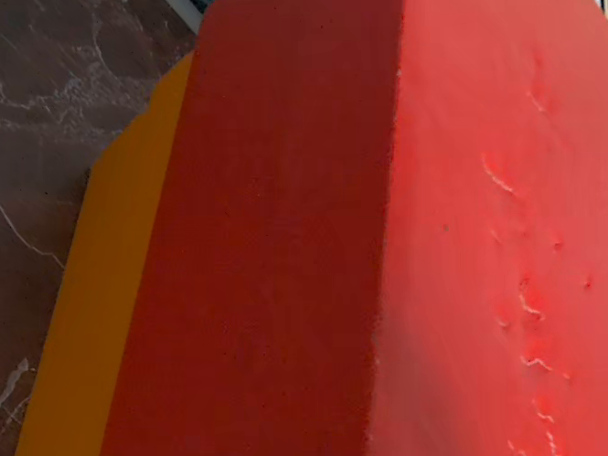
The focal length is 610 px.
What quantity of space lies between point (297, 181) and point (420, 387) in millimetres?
61

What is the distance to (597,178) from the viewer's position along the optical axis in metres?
0.203

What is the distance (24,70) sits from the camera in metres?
0.343

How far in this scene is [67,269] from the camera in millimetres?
318

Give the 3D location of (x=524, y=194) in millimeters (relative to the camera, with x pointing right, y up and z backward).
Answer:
(59, 7, -167)

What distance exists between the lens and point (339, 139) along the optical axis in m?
0.151

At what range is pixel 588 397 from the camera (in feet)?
0.538

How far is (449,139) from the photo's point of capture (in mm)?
150

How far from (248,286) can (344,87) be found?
52 millimetres

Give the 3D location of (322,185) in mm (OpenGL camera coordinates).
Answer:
(4, 8, -150)

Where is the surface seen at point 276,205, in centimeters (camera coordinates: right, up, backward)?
(-0.7, 0.4, -16.2)

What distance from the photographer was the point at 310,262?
0.141m

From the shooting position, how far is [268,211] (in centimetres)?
16.4

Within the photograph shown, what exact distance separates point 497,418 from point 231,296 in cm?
7.3

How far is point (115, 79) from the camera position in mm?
381

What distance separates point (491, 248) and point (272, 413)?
6.5cm
